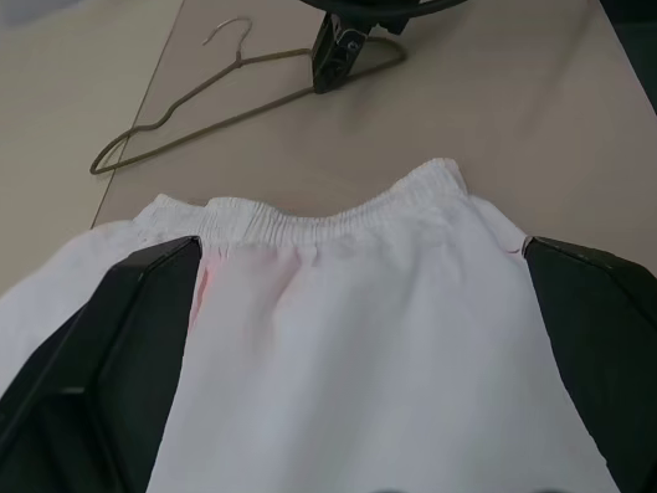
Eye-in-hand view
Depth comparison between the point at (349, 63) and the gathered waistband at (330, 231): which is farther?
the point at (349, 63)

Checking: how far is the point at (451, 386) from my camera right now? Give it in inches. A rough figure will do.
8 inches

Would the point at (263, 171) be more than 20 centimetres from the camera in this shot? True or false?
true

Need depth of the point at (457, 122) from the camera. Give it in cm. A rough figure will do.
30 centimetres

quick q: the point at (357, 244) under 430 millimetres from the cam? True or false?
true

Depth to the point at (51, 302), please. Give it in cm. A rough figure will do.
31 centimetres

